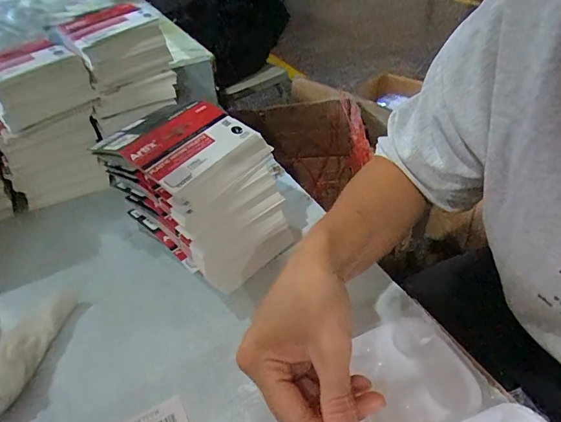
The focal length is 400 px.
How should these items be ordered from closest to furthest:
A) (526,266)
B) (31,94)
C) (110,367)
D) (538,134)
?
(538,134)
(526,266)
(110,367)
(31,94)

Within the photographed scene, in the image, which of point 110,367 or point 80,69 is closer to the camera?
point 110,367

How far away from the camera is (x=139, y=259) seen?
1.449ft

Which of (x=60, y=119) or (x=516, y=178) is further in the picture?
(x=60, y=119)

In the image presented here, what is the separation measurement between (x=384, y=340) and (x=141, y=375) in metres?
0.208

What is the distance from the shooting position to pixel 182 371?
34.2 centimetres

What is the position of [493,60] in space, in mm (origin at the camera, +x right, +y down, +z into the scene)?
(138, -97, 257)

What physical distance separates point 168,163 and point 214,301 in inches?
5.96

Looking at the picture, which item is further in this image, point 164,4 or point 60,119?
point 164,4

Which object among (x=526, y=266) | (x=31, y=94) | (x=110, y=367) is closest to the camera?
(x=526, y=266)

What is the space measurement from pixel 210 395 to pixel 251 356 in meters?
0.126

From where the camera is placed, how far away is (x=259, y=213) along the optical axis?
15.15 inches

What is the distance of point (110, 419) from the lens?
0.313m

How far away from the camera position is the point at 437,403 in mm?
284

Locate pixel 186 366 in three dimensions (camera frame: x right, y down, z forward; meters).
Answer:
(-0.082, 0.135, 0.345)

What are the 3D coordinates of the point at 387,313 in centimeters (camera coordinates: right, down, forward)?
(10.1, 9.6, 37.4)

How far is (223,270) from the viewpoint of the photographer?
0.374 metres

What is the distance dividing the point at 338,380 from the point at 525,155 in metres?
0.180

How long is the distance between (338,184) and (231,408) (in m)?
0.817

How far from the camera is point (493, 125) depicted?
0.267m

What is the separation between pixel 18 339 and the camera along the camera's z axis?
13.54 inches

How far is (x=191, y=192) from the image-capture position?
0.320m

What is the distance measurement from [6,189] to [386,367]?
47.1cm
